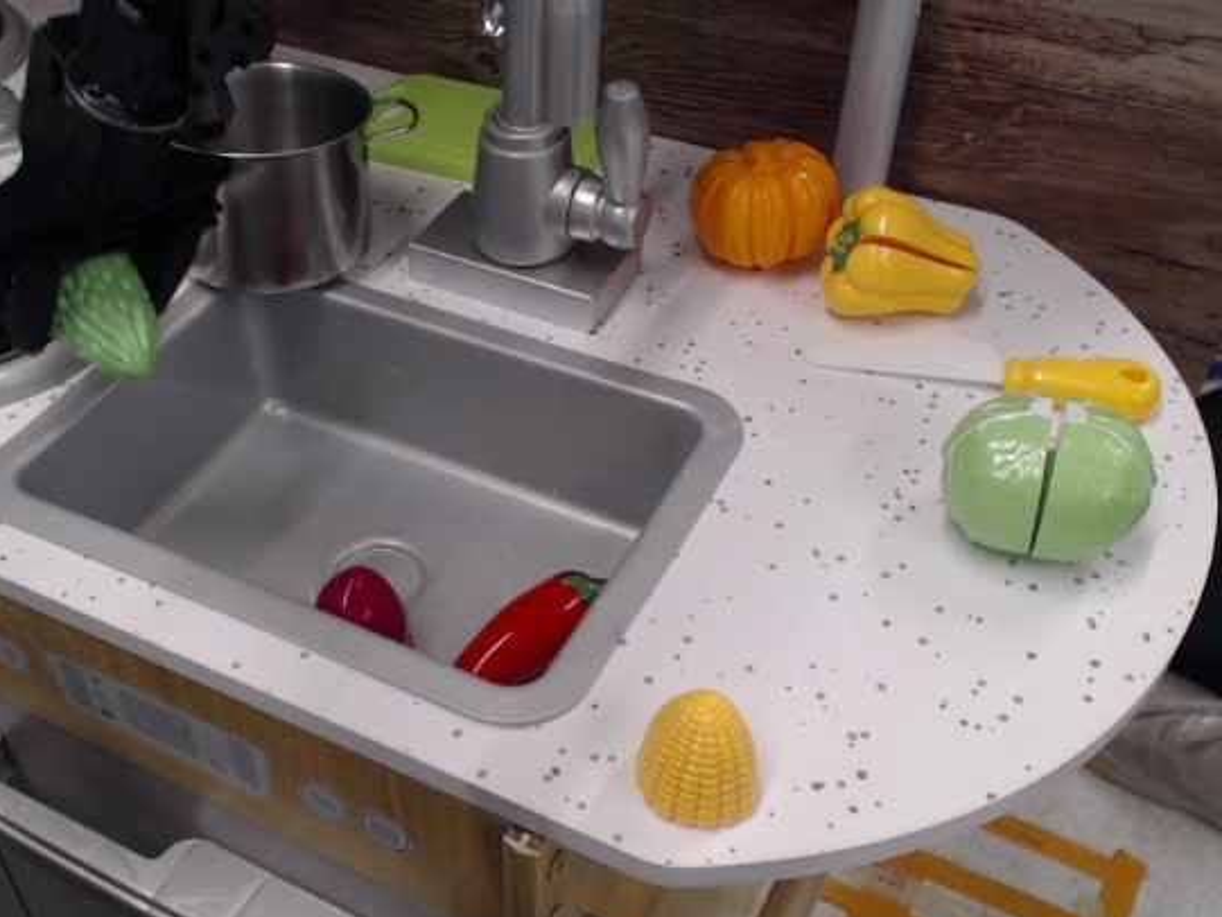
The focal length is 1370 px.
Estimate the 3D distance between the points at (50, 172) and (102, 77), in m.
0.051
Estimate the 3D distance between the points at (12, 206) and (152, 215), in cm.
5.9
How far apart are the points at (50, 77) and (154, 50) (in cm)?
5.2
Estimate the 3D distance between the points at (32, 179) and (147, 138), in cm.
4.5
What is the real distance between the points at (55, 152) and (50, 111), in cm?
1.4
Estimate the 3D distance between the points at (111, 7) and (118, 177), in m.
0.061
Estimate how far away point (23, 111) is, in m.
0.469
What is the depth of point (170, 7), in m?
0.417
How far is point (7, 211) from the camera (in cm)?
45.2
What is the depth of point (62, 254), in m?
0.483
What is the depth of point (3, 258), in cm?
46.4
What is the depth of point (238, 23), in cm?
43.4
